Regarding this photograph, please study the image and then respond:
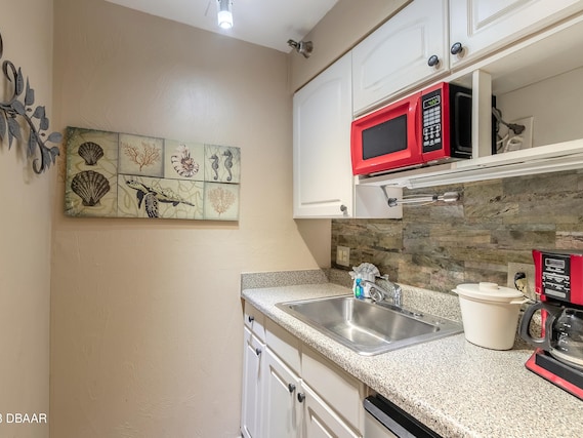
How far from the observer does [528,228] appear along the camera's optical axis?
3.60 feet

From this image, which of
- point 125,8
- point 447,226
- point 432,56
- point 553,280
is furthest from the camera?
point 125,8

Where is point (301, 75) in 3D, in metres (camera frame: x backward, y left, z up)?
(-1.88, -0.06, 0.89)

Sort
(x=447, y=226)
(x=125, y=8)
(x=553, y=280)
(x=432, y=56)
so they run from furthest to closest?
(x=125, y=8)
(x=447, y=226)
(x=432, y=56)
(x=553, y=280)

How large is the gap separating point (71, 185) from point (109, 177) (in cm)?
17

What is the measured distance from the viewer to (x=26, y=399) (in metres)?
1.12

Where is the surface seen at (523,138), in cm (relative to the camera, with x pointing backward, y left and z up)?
(-107, -82, 28)

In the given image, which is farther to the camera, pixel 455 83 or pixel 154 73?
pixel 154 73

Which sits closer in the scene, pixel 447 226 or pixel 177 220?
pixel 447 226

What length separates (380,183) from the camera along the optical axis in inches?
53.6

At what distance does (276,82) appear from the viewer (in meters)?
2.00

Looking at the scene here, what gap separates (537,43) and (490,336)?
0.89 m

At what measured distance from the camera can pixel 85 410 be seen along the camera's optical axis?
154 cm

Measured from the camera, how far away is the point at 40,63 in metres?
1.30

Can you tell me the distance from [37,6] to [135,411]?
1942 mm

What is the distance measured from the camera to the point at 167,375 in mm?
1694

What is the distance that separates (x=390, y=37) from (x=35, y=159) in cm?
149

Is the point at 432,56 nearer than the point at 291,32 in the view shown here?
Yes

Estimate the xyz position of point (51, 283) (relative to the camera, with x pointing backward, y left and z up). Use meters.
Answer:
(-1.48, 1.16, -0.31)

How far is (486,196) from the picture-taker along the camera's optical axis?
1.22 meters

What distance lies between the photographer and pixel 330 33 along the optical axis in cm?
162

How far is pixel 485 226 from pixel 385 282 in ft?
1.91

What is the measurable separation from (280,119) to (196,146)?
1.95 ft
